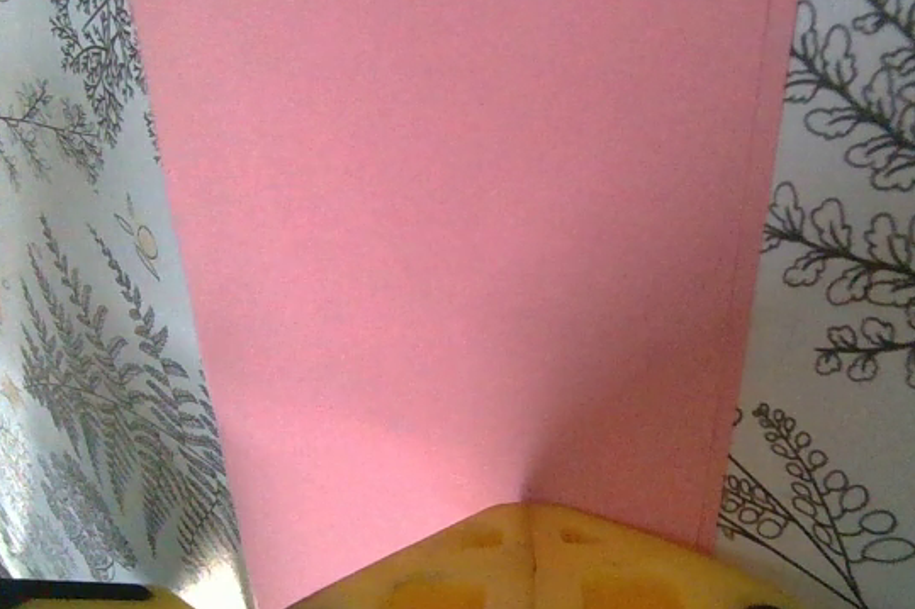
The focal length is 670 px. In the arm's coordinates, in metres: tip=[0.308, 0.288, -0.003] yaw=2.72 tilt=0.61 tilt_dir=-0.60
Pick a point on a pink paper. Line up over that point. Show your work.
Pink paper: pixel (465, 148)
Going straight down, the gripper lands at: (537, 535)
Offset right in the image ≈ -0.009 m
Offset up in the image ≈ 0.053 m
Image right, in the arm's axes = (cos(yaw), sin(yaw)) = (cos(2.72), sin(2.72)) = (-0.912, 0.409)
Image up, in the arm's axes = (-sin(yaw), cos(yaw)) = (-0.409, -0.912)
Move = offset right · image right + offset up · image up = -0.009 · (-0.912, 0.409) + 0.053 · (-0.409, -0.912) = (-0.013, -0.052) m
Target = tip + move = (0.308, 0.288) + (-0.013, -0.052) = (0.295, 0.236) m
Distance to move = √((-0.013)² + (-0.052)²) = 0.054 m
Lined up already (within 0.02 m)? 0.054 ≥ 0.02, so no
